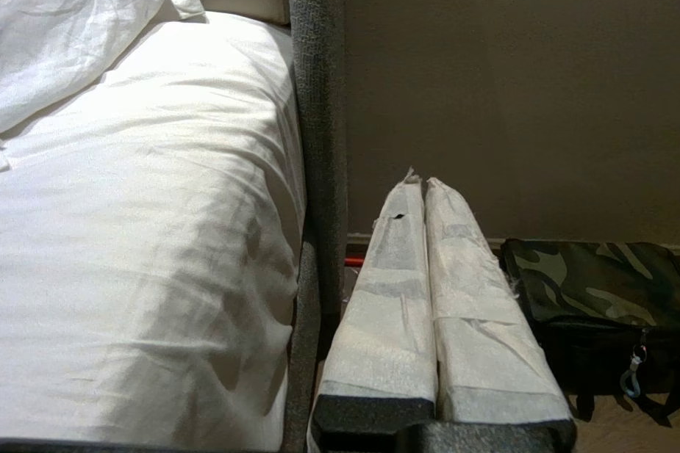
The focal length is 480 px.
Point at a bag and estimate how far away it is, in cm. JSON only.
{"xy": [616, 313], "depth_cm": 75.3}
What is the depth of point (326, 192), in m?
0.64
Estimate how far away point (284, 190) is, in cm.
45.8
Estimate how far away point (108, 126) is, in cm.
36.1
